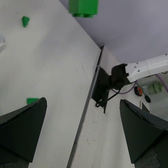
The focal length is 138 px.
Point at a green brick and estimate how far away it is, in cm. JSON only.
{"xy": [83, 7], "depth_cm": 17.9}
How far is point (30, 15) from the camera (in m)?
0.479
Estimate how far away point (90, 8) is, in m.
0.183
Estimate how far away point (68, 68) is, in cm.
52.9
